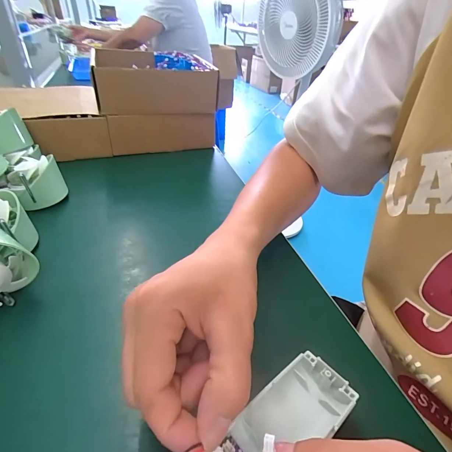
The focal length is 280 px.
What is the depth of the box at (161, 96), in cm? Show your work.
Opposite edges: (95, 94), (218, 94)
Actual span ≈ 24.9 cm
Apparent span = 218 - 95 = 123 px
Distance from the camera = focal length · actual span / apparent span = 280 · 24.9 / 123 = 56.7 cm
